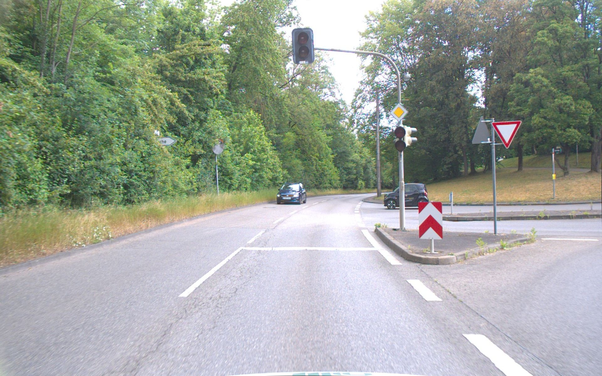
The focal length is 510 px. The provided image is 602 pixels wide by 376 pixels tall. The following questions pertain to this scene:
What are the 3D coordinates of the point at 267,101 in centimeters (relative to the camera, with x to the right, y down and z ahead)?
(-369, -770, 4880)

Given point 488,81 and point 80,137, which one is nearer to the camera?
point 80,137

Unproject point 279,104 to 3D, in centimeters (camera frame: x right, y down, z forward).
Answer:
(-255, -747, 4917)

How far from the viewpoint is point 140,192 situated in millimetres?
17332

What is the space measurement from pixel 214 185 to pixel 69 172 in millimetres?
16396

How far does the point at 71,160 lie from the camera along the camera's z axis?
13230 mm

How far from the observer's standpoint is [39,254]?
31.9 feet

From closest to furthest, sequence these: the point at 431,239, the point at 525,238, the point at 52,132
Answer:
the point at 431,239 → the point at 52,132 → the point at 525,238

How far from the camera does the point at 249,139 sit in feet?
123

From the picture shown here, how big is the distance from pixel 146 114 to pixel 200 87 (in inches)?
296

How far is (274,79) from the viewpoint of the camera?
159 ft

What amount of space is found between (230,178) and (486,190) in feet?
63.2

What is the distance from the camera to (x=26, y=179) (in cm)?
1159

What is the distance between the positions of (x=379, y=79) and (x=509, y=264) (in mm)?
46274

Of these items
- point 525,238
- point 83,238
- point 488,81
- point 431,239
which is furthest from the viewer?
point 488,81

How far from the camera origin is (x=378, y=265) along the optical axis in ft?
32.9

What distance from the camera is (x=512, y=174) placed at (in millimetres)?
44810

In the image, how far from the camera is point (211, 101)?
2715 cm

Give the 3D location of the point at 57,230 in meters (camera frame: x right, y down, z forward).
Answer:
(-5.22, 0.90, 10.62)

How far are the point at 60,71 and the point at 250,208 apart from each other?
15.3 m

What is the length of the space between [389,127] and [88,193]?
142 ft

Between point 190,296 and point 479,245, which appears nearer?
point 190,296

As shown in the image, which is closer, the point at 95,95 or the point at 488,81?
the point at 95,95
